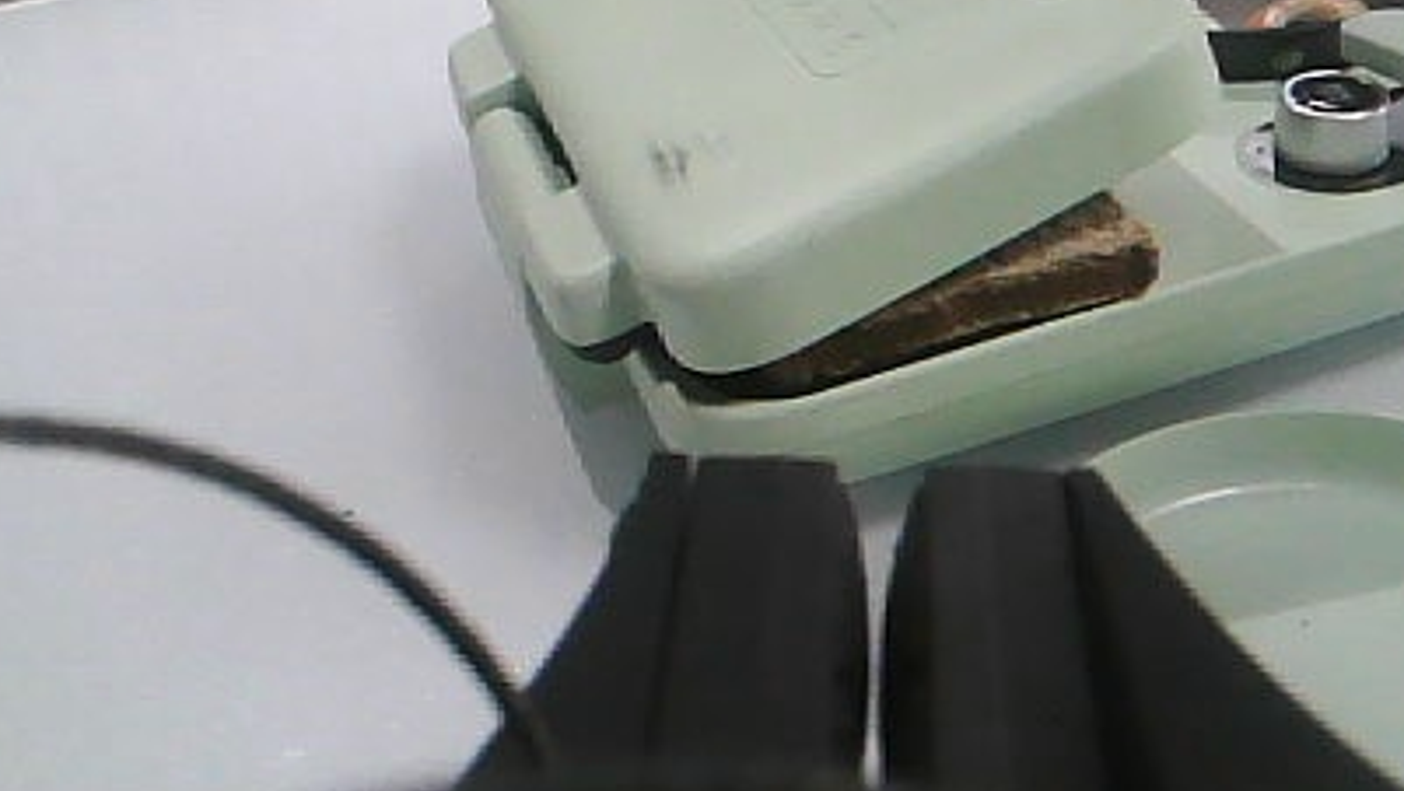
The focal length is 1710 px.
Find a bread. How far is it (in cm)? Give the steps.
Location: (1087, 260)
Opposite edges: (804, 394), (1145, 230)
Apparent size = sqrt((1145 - 804)^2 + (394 - 230)^2) = 378 px
Physical size ≈ 10.0 cm
Distance = focal length * physical size / apparent size = 1710 * 10.0 / 378 = 45.2 cm
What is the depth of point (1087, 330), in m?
0.459
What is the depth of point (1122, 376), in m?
0.476
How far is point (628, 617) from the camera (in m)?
0.092
